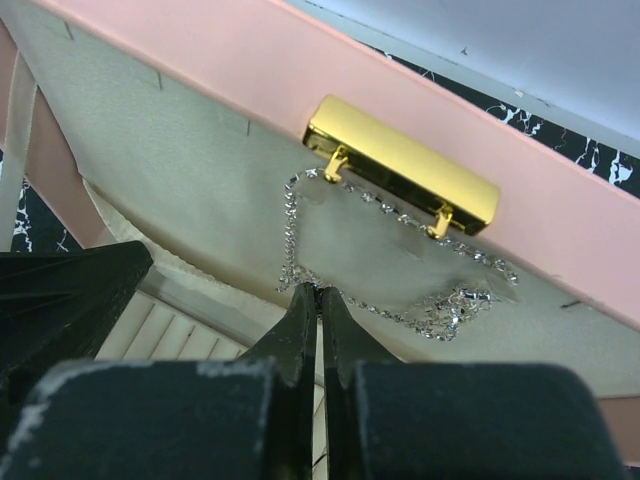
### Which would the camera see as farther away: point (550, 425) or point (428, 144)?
point (428, 144)

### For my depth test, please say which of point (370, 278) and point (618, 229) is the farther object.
point (370, 278)

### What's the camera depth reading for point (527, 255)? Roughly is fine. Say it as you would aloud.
six centimetres

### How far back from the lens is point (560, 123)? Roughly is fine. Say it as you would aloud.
thirty-eight centimetres

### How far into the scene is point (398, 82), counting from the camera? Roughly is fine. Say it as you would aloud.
seven centimetres

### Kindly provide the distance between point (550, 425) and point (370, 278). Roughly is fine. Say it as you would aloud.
ten centimetres

